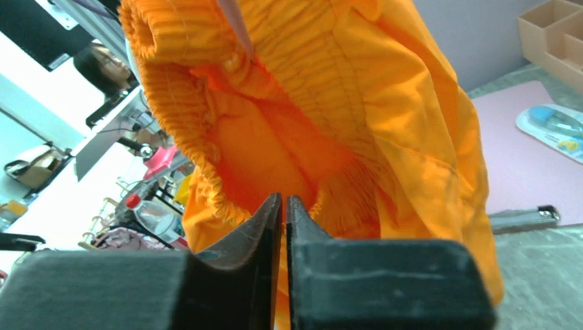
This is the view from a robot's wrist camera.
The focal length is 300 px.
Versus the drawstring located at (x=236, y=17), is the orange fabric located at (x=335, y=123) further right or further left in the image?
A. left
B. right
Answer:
B.
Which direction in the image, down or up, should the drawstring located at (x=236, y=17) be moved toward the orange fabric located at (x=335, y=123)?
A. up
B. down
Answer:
B.
